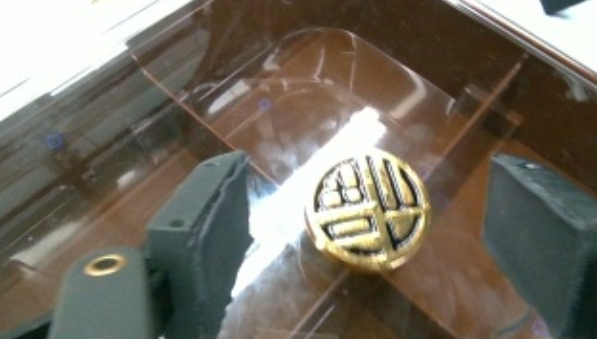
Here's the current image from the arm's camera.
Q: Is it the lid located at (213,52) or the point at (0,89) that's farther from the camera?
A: The point at (0,89).
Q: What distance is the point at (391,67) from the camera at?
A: 239 millimeters.
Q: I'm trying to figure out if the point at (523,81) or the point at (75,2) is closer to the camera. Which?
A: The point at (523,81).
